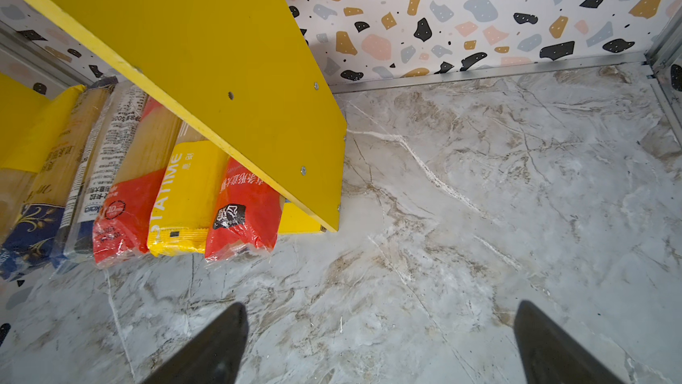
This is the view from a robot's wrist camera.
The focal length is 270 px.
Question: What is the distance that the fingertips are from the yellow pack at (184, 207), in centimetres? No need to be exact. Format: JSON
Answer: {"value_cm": 30}

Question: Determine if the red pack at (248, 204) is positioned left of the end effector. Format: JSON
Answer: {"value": true}

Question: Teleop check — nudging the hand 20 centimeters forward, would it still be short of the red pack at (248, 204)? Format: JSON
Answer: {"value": false}

